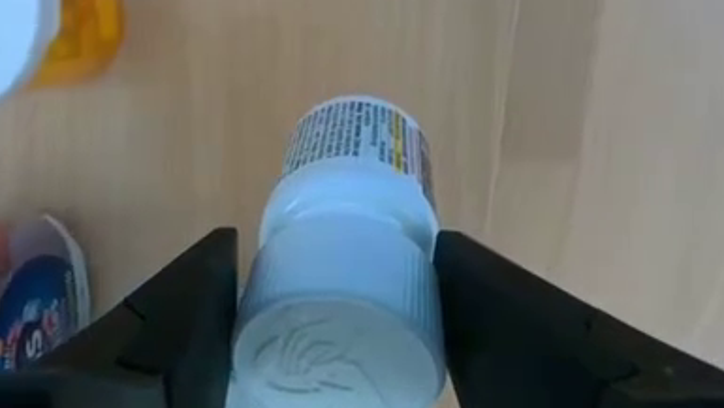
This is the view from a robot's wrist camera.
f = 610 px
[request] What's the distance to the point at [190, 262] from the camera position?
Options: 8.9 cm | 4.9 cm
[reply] 8.9 cm
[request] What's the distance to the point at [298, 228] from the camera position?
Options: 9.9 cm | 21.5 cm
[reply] 9.9 cm
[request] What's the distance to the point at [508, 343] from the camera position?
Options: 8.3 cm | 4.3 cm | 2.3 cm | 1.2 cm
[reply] 8.3 cm
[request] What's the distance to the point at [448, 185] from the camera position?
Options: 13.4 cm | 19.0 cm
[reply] 19.0 cm
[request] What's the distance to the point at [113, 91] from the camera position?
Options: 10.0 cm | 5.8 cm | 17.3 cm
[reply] 17.3 cm
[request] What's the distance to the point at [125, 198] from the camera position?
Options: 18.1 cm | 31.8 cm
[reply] 18.1 cm
